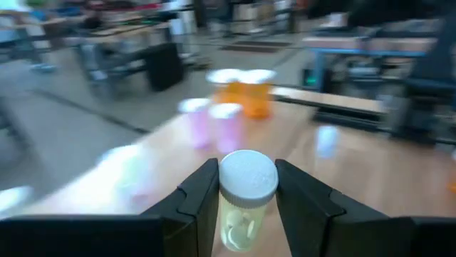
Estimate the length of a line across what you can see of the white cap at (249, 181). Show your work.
Actual size ~ 2.6 cm
Edge pixels: (249, 150), (249, 208)
Size in the image = 208 - 150 = 58 px
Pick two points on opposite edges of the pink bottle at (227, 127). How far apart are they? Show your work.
Actual size ~ 3.2 cm
Edge pixels: (216, 128), (242, 127)
Size in the image = sqrt((242 - 216)**2 + (128 - 127)**2) = 26 px
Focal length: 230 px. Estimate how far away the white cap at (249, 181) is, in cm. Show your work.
Depth = focal length * actual size / size in the image = 230 * 2.6 / 58 = 10.3 cm
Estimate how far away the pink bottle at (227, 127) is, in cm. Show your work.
Depth = focal length * actual size / size in the image = 230 * 3.2 / 26 = 28.3 cm
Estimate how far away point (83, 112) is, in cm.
300.8
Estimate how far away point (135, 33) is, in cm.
342.8
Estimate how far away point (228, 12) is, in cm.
551.2
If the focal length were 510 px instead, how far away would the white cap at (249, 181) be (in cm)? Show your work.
Depth = focal length * actual size / size in the image = 510 * 2.6 / 58 = 22.9 cm
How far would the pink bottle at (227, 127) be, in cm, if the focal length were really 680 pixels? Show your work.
Depth = focal length * actual size / size in the image = 680 * 3.2 / 26 = 83.7 cm
